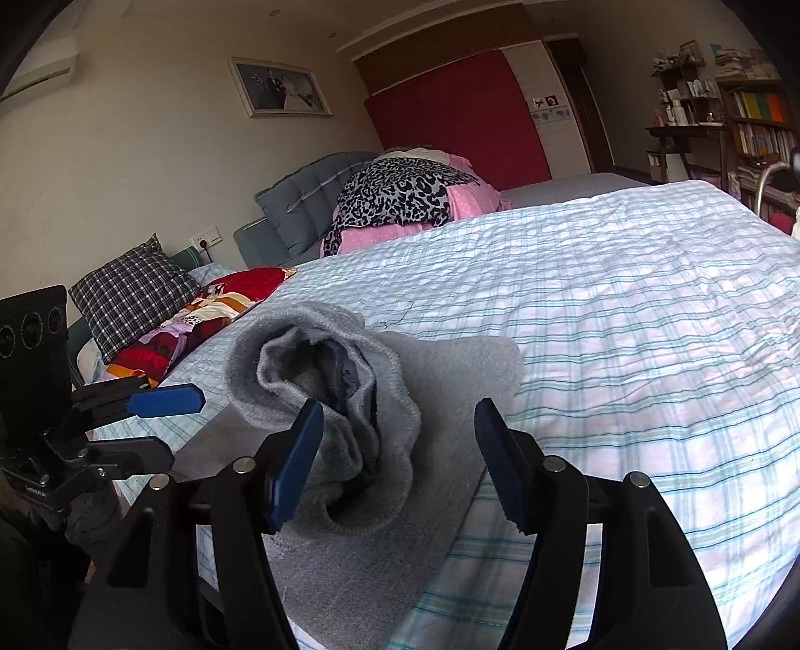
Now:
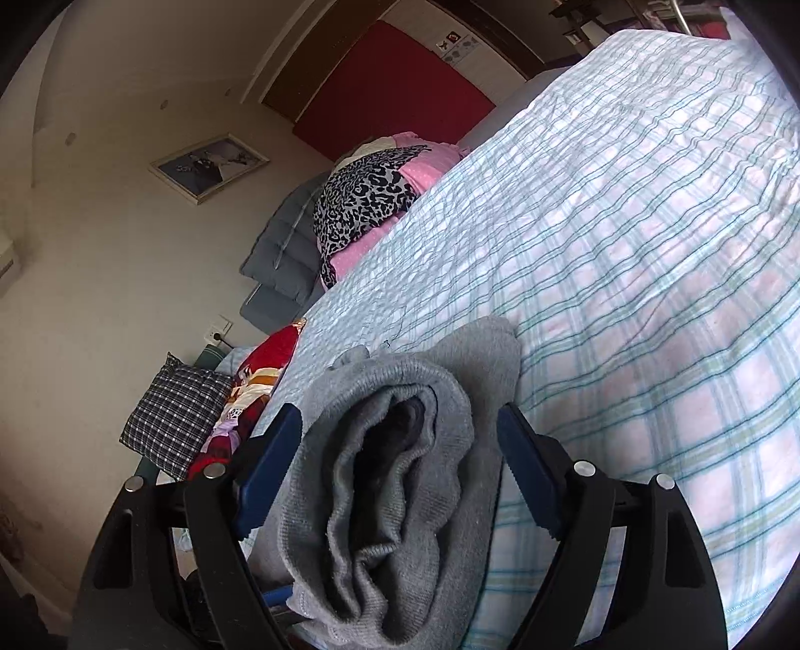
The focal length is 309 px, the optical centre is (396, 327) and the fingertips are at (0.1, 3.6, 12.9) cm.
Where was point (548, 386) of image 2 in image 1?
[541, 409]
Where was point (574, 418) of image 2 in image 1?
[561, 435]
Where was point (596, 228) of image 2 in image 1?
[612, 317]
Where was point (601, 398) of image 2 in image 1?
[586, 428]
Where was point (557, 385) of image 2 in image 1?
[550, 410]
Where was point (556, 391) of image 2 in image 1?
[548, 413]
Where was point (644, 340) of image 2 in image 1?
[626, 404]
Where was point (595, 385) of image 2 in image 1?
[581, 419]
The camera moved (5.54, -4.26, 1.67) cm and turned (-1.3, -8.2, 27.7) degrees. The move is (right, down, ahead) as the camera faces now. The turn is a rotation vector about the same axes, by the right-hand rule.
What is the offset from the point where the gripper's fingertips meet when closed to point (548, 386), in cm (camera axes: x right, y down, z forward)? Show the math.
Same point in image 1: (541, 409)
Lens distortion: too large to triangulate
Depth ≈ 16.5 cm
Right of the camera ≈ 9.0 cm
Down from the camera ≈ 3.5 cm
From the fingertips = (right, down, depth) - fingertips = (9.0, 3.5, 16.5) - (0.1, 3.6, 12.9) = (8.9, -0.1, 3.6) cm
Is that point where the fingertips would close? no
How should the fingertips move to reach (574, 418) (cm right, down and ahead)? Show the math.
Same point in image 1: (561, 435)
Lens distortion: too large to triangulate
Depth ≈ 13.1 cm
Right of the camera ≈ 8.9 cm
Down from the camera ≈ 4.5 cm
From the fingertips = (right, down, depth) - fingertips = (8.9, 4.5, 13.1) - (0.1, 3.6, 12.9) = (8.8, 0.9, 0.2) cm
Is that point where the fingertips would close? no
